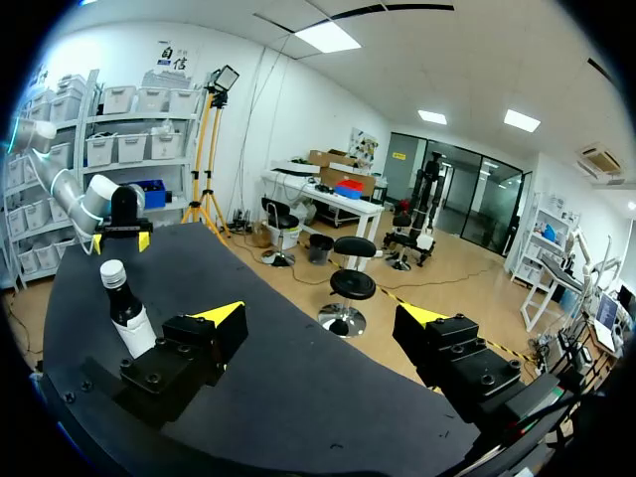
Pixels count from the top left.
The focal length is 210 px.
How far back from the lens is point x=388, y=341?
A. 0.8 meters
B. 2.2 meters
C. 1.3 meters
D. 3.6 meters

C.

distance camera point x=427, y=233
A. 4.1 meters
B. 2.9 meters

B.

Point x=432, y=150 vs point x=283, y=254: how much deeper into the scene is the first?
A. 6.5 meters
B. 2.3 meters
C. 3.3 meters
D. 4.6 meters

B.

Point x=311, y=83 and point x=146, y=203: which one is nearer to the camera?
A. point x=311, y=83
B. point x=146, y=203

B.

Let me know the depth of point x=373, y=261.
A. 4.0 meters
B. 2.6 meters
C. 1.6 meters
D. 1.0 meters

B.

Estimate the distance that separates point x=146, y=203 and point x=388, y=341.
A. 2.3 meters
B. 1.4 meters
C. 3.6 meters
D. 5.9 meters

A.

